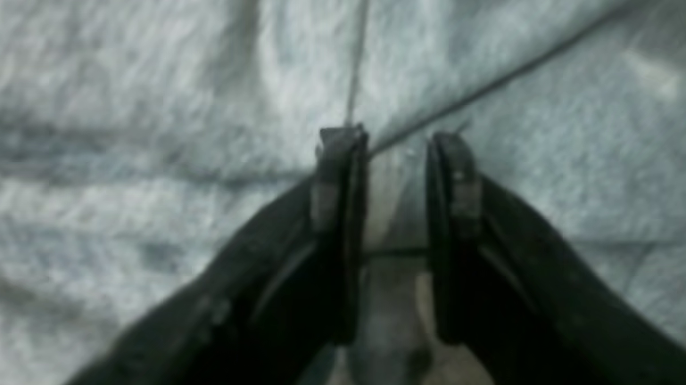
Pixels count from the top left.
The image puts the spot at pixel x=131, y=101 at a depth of 0.105 metres.
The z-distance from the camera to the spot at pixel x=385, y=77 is 0.111 metres.
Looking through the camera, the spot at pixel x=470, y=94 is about 0.116 metres away.
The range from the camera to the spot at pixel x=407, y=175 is 0.113 metres.
